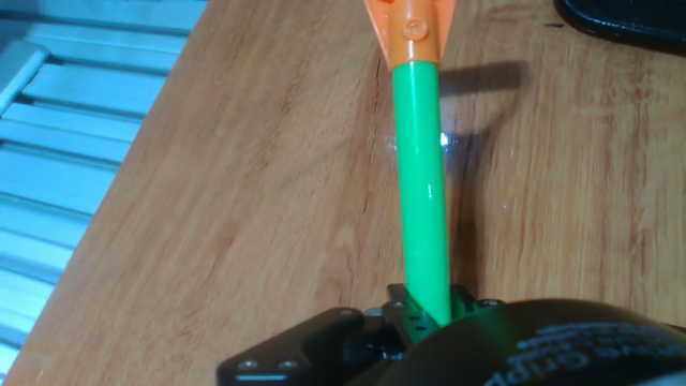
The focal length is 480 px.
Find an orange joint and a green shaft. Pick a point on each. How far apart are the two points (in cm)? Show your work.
Orange joint: pixel (411, 21), depth ≈ 17.2 cm
Green shaft: pixel (415, 75), depth ≈ 17.1 cm
Gap across the image ≈ 1.9 cm
Depth gap = 17.2 - 17.1 = 0.1 cm
Distance = √(gap across the image² + depth gap²) = √(1.9² + 0.1²) = 1.9 cm
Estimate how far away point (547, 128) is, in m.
0.320
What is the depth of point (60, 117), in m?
0.407
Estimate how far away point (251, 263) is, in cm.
31.4
